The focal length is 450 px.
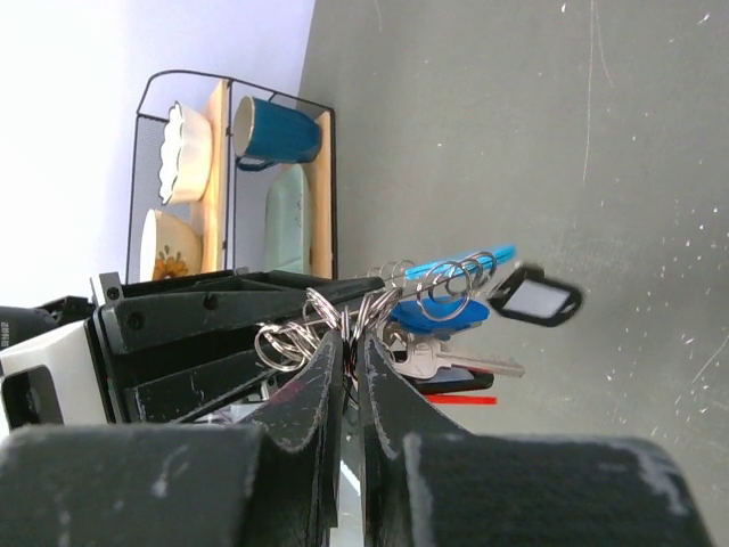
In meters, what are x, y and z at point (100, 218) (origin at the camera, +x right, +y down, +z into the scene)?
(-0.435, -0.097, 0.729)

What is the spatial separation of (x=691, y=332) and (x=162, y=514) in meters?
0.325

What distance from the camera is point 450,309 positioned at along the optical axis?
0.659 feet

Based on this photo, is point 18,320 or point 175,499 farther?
point 18,320

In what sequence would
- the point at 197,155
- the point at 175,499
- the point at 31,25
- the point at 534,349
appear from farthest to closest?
the point at 31,25, the point at 197,155, the point at 534,349, the point at 175,499

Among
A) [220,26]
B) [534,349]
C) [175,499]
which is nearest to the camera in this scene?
[175,499]

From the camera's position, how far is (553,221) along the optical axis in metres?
0.357

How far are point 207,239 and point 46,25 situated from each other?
1.312 feet

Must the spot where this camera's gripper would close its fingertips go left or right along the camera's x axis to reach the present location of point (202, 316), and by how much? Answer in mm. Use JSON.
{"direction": "left", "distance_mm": 69}

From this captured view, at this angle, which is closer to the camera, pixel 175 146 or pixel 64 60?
pixel 175 146

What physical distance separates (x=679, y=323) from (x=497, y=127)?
0.744 feet

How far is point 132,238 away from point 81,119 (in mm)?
197

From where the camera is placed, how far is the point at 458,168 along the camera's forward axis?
0.448 m

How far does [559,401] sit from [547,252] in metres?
0.117

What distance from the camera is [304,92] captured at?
76.4cm

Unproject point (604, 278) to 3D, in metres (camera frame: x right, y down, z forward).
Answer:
(0.173, 0.001, 0.319)

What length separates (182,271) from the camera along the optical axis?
568 mm

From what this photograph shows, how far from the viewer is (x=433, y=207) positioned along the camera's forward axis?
47.5 centimetres

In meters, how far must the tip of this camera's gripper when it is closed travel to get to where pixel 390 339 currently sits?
0.044

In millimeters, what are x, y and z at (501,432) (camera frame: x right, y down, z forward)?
(118, 134, 383)

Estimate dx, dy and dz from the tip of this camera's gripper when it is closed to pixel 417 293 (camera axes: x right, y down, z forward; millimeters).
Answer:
(27, -13, 46)

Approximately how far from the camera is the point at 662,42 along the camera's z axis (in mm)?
298

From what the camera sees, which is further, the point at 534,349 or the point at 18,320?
the point at 534,349

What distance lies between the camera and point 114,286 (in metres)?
0.199

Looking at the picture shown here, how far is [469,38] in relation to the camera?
17.65 inches

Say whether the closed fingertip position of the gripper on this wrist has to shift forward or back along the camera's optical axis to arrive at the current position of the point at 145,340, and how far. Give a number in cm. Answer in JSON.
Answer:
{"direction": "forward", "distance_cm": 3.9}

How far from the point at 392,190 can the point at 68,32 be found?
539 millimetres
